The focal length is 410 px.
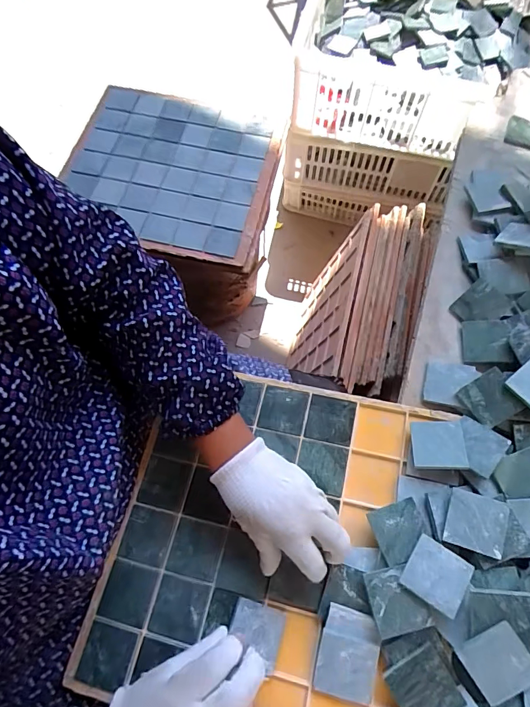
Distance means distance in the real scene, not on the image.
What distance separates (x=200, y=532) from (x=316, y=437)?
0.502ft

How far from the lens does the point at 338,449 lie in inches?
16.83

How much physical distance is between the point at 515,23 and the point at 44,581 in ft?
3.568

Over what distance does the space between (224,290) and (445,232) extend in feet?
1.490

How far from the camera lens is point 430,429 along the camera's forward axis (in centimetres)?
41.9

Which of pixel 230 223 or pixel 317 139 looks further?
pixel 317 139

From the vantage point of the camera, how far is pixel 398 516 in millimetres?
383

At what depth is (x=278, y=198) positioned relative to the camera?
1.031m

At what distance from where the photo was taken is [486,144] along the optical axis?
0.563 m

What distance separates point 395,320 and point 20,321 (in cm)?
52.0

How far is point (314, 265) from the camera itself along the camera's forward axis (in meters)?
1.055

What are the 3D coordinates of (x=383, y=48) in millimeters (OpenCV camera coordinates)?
(214, -552, 743)

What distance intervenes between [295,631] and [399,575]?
0.355ft

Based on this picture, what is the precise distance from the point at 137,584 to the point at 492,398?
402 millimetres

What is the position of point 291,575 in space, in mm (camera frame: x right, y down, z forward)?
(25, 209, 378)

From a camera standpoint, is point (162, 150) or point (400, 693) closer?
point (400, 693)

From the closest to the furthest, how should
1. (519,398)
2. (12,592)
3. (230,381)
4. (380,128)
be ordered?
(12,592), (230,381), (519,398), (380,128)

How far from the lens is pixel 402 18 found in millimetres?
742

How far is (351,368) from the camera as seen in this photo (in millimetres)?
623

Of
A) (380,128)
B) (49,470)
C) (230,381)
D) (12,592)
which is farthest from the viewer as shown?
(380,128)

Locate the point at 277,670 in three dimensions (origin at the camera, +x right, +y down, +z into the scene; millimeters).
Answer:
(11, 280, 352)

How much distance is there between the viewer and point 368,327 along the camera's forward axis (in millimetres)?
654

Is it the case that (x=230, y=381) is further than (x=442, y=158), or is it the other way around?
(x=442, y=158)
